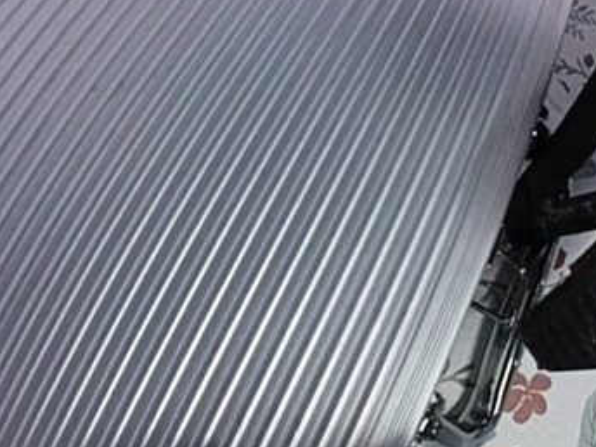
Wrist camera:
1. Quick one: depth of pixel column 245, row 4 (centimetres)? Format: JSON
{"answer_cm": 12.6}
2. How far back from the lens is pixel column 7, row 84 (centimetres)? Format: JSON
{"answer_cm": 11.4}
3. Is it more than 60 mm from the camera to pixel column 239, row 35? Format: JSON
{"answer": true}
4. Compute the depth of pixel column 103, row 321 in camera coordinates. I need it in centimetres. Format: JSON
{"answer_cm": 10.5}
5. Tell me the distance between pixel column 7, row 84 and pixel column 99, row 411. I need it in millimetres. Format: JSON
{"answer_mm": 69}
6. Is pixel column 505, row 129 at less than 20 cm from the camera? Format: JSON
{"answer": true}
